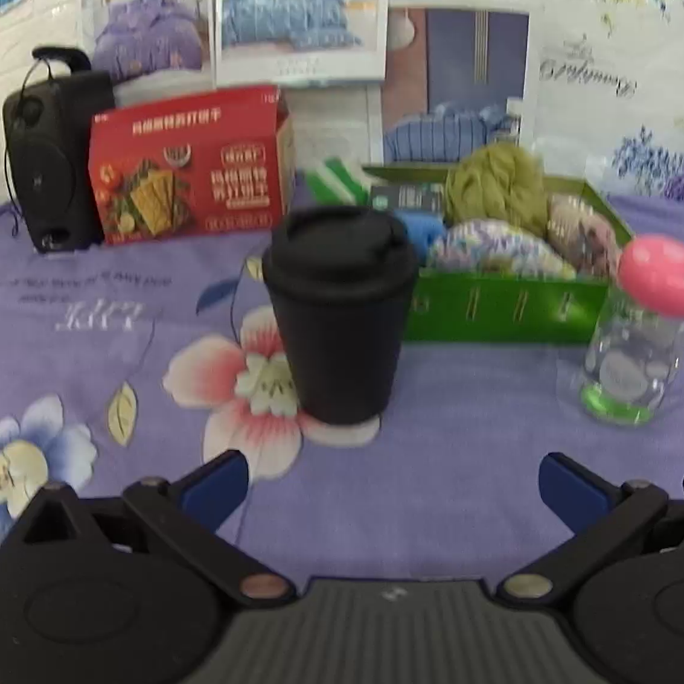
1. If you widened the canvas to add room next to the black lidded cup on the side away from the pink lid, which edge would you extend, left or right?
Left
2. If a photographer sorted just the black lidded cup and the black speaker into near and far layers, would the black lidded cup go in the background or the foreground?
The foreground
3. If this photo were mirrored left to right, would the black speaker end up on the right half?
Yes
4. Suppose a tracker confused the two and placed the black speaker at the pink lid's location. In the image, is its error toward the right or left?
Right
5. A rangefinder aimed at the black speaker accidentally measured the black lidded cup instead. Is the resulting reading for the black speaker too low or too high?
Too low
